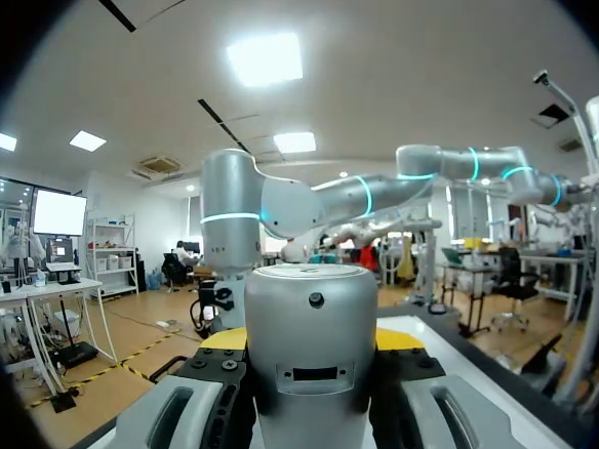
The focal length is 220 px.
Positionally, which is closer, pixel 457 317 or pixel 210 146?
pixel 457 317

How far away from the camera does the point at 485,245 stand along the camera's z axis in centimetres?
318.8

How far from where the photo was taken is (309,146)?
3.449 meters

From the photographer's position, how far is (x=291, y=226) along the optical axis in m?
0.418

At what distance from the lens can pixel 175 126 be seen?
95.60 inches

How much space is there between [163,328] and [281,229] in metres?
2.725

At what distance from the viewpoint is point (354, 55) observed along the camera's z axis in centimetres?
148.7

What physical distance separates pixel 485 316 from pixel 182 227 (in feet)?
22.534

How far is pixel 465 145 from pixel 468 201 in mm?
1707

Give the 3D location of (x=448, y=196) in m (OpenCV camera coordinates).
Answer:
(3.616, -0.745, 4.377)

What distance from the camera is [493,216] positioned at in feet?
11.764

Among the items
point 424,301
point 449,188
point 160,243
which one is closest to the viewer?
point 424,301

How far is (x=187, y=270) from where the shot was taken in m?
4.762

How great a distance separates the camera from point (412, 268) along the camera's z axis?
3701 millimetres

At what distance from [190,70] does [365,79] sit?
1.748m

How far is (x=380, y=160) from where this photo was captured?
396.3 cm

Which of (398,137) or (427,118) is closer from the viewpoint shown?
(427,118)

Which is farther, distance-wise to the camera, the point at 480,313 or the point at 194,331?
the point at 194,331

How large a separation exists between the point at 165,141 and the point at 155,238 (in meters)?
2.946

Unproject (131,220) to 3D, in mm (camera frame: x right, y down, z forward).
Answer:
(-3939, -147, 3974)

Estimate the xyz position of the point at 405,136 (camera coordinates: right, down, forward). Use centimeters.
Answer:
(164.9, -142.1, 295.2)

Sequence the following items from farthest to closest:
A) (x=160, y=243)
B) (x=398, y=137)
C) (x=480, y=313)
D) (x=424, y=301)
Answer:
(x=160, y=243) → (x=398, y=137) → (x=424, y=301) → (x=480, y=313)

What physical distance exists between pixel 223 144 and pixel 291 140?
43.91 inches
